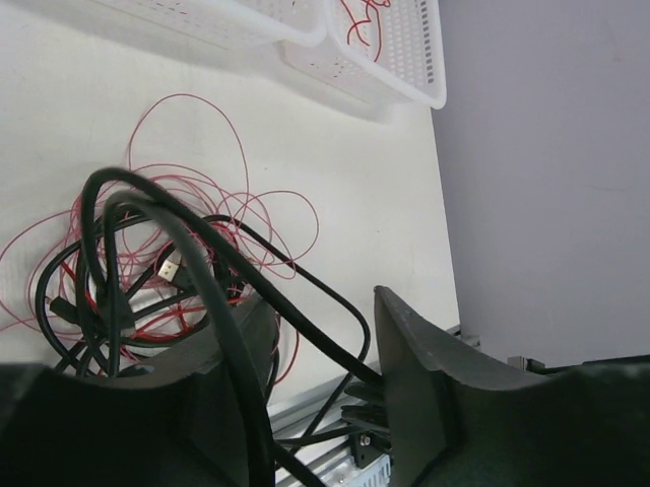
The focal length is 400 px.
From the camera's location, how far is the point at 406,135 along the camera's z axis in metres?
0.690

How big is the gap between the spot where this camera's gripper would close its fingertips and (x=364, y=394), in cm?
4.7

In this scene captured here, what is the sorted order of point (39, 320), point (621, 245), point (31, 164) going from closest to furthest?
point (39, 320), point (31, 164), point (621, 245)

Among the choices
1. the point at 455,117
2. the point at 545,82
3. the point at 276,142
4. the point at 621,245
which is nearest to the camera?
the point at 276,142

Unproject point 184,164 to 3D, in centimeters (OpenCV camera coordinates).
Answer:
(-13.8, -8.2, 38.3)

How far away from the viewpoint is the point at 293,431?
0.441 m

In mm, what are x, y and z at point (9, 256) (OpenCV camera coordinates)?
(-225, 5, 278)

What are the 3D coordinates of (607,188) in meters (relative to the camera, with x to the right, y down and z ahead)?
(0.454, -0.100, 0.638)

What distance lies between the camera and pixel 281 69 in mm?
491

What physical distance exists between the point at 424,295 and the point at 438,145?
34.4 centimetres

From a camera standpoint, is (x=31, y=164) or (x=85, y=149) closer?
(x=31, y=164)

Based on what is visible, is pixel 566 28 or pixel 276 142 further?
pixel 566 28

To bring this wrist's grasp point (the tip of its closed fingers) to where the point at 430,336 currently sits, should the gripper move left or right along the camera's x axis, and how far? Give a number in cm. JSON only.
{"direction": "right", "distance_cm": 2.6}

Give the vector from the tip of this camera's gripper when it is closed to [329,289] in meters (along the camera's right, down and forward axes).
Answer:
(0.004, 0.033, 0.353)

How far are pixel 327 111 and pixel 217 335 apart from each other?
0.503 meters

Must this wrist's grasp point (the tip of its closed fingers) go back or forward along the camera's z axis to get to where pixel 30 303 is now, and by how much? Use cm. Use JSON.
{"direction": "forward", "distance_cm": 13.4}

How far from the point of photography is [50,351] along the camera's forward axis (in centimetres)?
28.8

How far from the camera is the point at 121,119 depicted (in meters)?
0.345

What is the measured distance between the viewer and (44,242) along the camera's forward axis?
0.294 meters

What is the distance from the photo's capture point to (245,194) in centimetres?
43.1

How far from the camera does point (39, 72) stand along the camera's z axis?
30.4 centimetres

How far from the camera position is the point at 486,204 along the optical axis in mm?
771

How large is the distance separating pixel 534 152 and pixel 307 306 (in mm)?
519

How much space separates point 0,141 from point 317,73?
1.146ft

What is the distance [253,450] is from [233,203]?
0.349 meters

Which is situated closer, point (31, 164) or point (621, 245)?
point (31, 164)

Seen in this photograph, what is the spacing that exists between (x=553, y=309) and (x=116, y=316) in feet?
2.282
